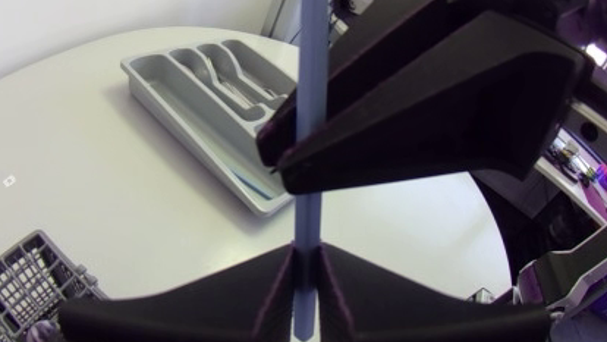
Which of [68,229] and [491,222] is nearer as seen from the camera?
[68,229]

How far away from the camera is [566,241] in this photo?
1.43 meters

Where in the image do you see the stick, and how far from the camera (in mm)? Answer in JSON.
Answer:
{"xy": [308, 104], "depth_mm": 81}

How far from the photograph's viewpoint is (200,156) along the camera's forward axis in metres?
0.44

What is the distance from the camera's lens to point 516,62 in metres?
0.07

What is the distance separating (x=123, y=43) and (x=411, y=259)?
706 millimetres

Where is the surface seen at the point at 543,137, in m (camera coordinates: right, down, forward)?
(0.074, -0.010, 0.083)

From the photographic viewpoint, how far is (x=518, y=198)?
1.95 metres

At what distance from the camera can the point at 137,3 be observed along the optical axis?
653 mm

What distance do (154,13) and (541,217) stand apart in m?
2.26

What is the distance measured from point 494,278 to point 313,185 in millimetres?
581

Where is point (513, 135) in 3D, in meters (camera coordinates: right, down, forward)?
(0.067, -0.011, 0.091)

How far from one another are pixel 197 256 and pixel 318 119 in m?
0.32

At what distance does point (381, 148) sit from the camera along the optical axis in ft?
0.26

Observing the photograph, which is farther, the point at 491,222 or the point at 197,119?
the point at 491,222

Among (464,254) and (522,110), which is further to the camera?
(464,254)

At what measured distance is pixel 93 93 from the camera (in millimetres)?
475

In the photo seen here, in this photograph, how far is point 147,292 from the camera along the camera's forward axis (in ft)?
0.99
